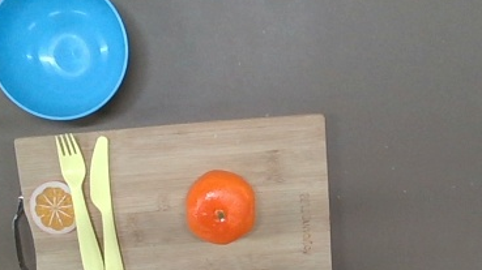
Prompt: Looking at the orange at <221, 197>, how wide is it?
Response: Approximately 2.7 in

Prompt: How far is the bowl at <55, 39> to the orange at <221, 197>?
Response: Approximately 9.2 in

